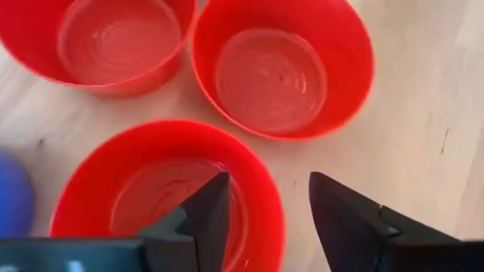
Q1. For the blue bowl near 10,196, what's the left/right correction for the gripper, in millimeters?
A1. 149 mm to the left

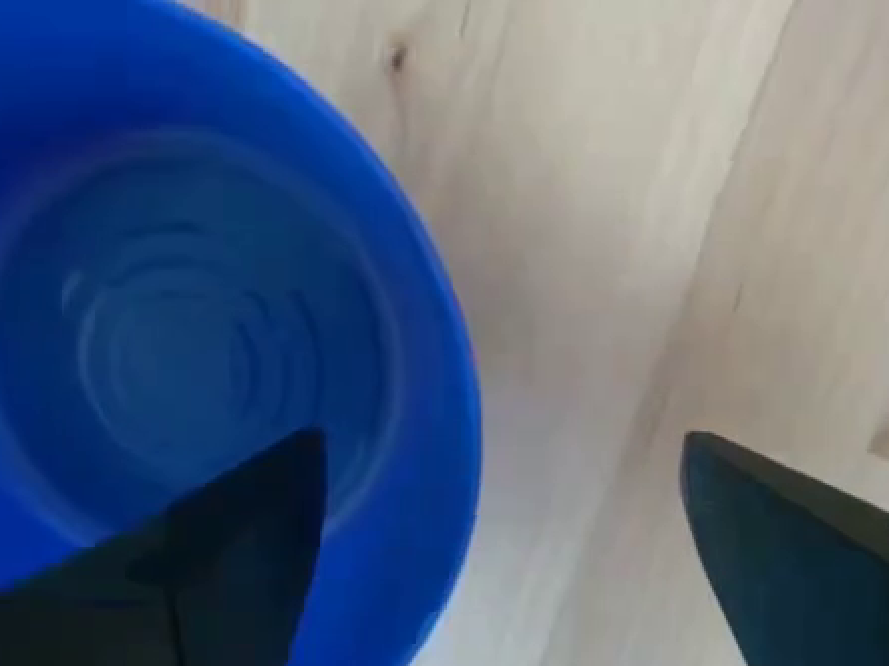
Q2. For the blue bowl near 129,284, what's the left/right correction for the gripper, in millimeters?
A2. 86 mm to the left

